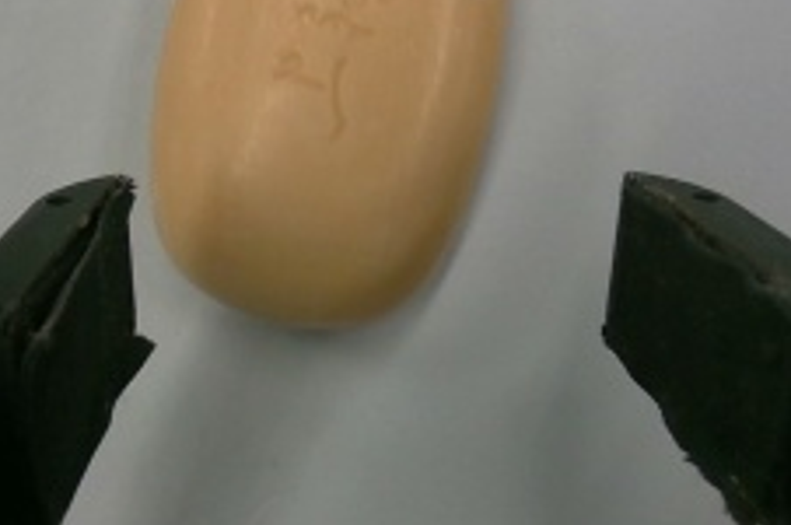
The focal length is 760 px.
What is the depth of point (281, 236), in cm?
12.3
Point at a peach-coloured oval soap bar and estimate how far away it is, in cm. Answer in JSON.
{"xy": [327, 64], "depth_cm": 12.2}
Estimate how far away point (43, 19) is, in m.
0.154
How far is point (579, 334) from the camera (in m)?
0.150
